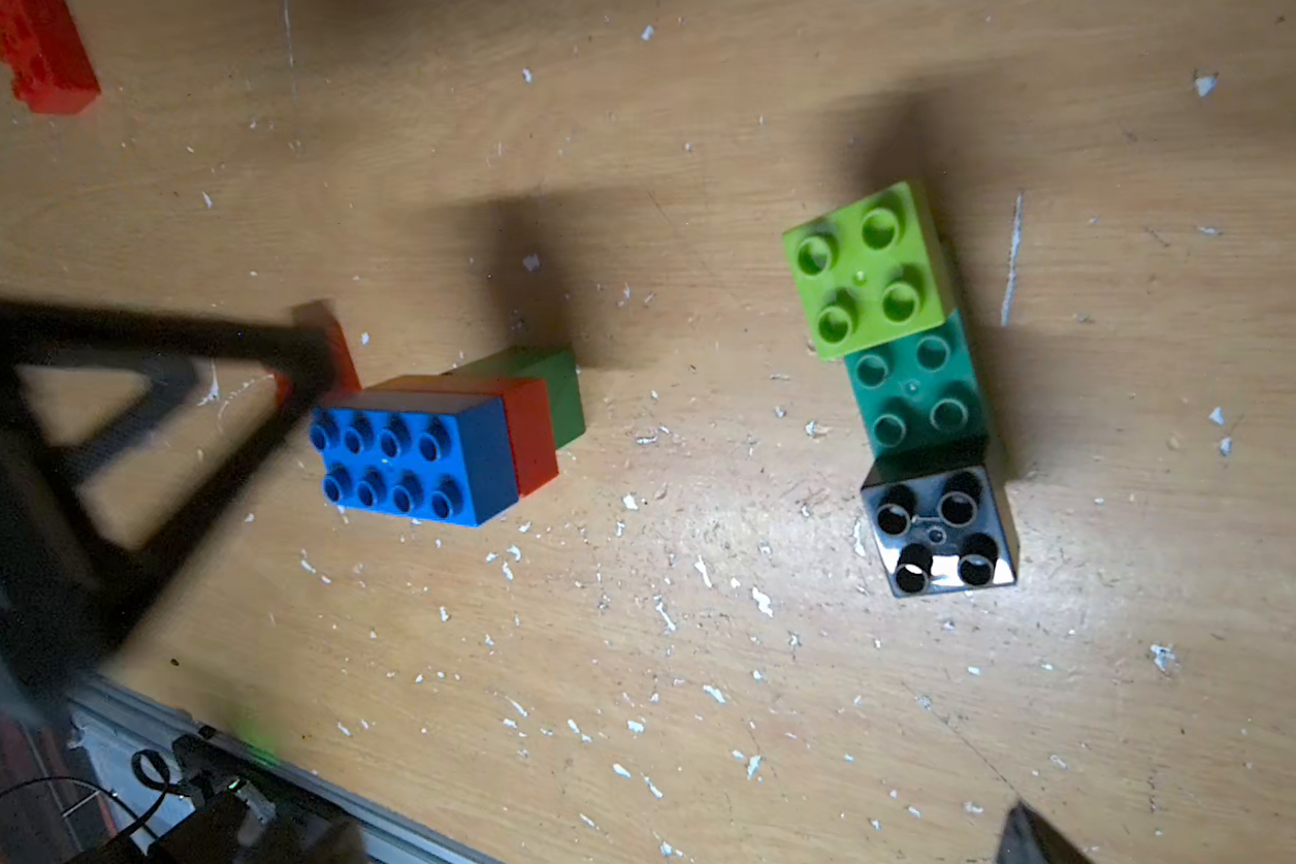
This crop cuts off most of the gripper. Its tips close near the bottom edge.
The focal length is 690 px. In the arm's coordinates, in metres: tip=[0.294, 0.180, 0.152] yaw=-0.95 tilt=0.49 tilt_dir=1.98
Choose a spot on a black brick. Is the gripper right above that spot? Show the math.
Black brick: at (940, 533)
Where the gripper would land: (887, 476)
Offset right in the image ≈ 0.020 m
Offset up in the image ≈ 0.004 m
Image right, in the arm's axes = (cos(yaw), sin(yaw)) = (cos(-0.95), sin(-0.95)) = (0.582, -0.813)
Image up, in the arm's axes = (-sin(yaw), cos(yaw)) = (0.813, 0.582)
Move = offset right · image right + offset up · image up = 0.020 · (0.582, -0.813) + 0.004 · (0.813, 0.582) = (0.015, -0.014) m
Target = tip + move = (0.294, 0.180) + (0.015, -0.014) = (0.309, 0.166) m
Distance to move = √(0.015² + (-0.014)²) = 0.021 m
Lined up (within 0.02 m)? 0.021 ≥ 0.02, so no
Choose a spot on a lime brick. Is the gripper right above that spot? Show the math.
Lime brick: at (868, 269)
Where the gripper would land: (887, 476)
Offset right in the image ≈ -0.003 m
Offset up in the image ≈ 0.063 m
Image right, in the arm's axes = (cos(yaw), sin(yaw)) = (cos(-0.95), sin(-0.95)) = (0.582, -0.813)
Image up, in the arm's axes = (-sin(yaw), cos(yaw)) = (0.813, 0.582)
Move = offset right · image right + offset up · image up = -0.003 · (0.582, -0.813) + 0.063 · (0.813, 0.582) = (0.049, 0.039) m
Target = tip + move = (0.294, 0.180) + (0.049, 0.039) = (0.343, 0.219) m
Distance to move = √(0.049² + 0.039²) = 0.063 m
Lined up (within 0.02 m)? 0.063 ≥ 0.02, so no
